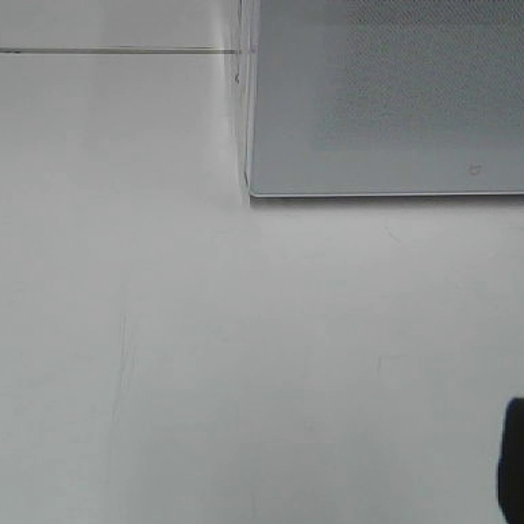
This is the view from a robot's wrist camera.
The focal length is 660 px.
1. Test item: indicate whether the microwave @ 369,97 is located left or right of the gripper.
right
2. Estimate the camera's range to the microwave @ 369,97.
~0.472 meters
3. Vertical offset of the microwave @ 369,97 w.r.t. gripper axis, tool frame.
0.035 meters up
